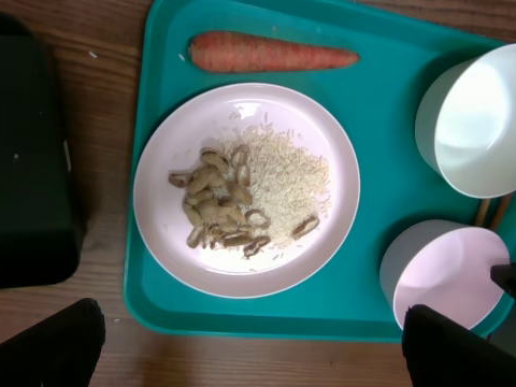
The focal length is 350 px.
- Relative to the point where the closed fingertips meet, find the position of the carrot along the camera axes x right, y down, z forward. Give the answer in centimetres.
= -1.9, -13.2, 14.4
